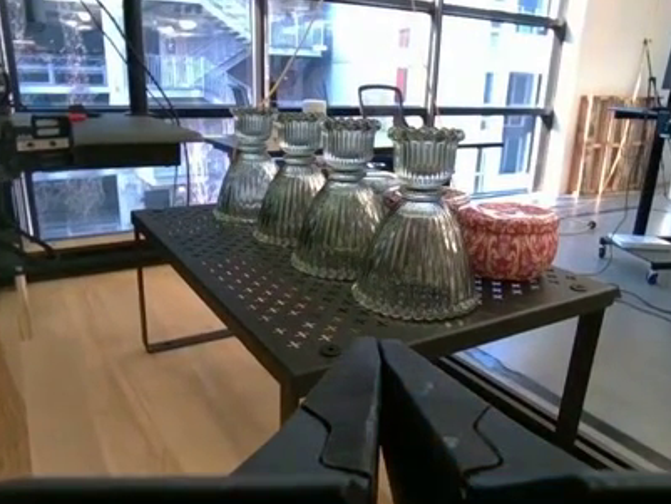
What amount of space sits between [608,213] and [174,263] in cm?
467.3

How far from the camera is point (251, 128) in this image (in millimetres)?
454

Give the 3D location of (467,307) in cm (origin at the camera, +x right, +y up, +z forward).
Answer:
(7.0, -2.9, 28.7)

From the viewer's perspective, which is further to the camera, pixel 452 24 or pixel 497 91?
pixel 497 91

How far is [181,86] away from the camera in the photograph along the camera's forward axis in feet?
10.96

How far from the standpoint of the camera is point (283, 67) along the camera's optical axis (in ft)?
11.55

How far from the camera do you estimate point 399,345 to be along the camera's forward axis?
0.334ft

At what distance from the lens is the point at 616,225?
410.7 centimetres

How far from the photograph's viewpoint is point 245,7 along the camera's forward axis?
3.39 metres

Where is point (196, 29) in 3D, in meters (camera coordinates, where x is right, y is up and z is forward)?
(-0.835, 1.337, 3.299)

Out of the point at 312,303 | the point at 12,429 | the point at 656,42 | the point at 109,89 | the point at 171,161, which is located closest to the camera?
the point at 312,303

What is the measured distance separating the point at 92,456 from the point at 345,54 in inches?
140.55

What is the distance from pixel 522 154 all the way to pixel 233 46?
2497mm

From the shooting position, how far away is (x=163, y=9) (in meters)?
3.19

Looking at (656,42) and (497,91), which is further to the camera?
(656,42)

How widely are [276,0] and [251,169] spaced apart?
10.809ft

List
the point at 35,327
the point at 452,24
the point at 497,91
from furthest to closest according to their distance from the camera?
the point at 497,91, the point at 452,24, the point at 35,327

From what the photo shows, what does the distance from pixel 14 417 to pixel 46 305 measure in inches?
8.99

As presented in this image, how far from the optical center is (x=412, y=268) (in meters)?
0.28

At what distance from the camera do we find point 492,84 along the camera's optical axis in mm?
4194

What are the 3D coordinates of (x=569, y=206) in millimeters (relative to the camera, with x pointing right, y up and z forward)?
(1956, 375, 4561)

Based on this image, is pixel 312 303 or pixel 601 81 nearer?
pixel 312 303

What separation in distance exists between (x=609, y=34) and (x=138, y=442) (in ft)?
16.68
